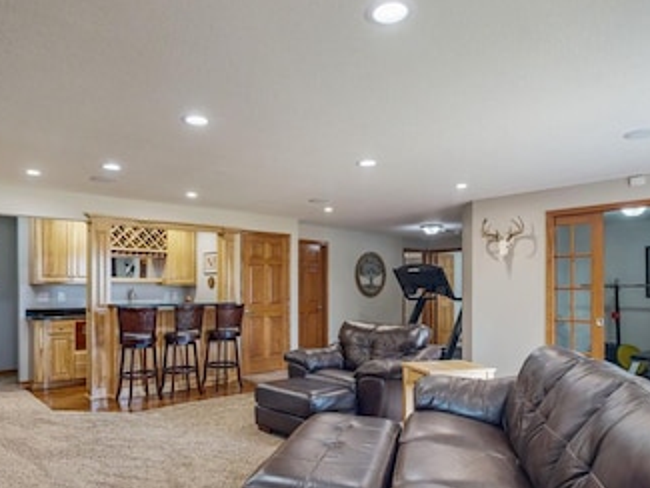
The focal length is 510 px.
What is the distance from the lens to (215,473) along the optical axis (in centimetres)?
308

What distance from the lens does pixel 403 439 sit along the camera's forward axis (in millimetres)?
2519

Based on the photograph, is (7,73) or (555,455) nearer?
(555,455)

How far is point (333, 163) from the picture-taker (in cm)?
423

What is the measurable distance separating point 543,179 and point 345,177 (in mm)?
1870

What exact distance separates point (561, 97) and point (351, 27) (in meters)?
1.43

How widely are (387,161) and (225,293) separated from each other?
3.48 m

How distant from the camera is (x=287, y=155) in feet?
13.0

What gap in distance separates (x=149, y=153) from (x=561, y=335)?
14.5 ft

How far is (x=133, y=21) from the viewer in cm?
198

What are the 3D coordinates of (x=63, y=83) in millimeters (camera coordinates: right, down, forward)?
(-1314, -793, 2524)

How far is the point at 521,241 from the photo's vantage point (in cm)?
574

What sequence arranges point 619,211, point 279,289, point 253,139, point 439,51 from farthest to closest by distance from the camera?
1. point 279,289
2. point 619,211
3. point 253,139
4. point 439,51

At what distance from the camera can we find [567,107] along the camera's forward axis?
3.07 meters

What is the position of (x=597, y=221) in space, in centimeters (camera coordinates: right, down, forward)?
(267, -20, 529)

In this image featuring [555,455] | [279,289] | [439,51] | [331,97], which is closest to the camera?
[555,455]

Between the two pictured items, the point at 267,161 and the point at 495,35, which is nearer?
the point at 495,35

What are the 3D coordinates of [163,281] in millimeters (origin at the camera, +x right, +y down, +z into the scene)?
(-2426, 566, 7361)

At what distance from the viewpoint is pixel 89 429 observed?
400cm

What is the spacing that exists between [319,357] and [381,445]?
2.20 meters

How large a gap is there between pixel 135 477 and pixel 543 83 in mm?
3204

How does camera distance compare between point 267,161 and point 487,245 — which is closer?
point 267,161

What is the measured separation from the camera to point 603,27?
7.11 ft
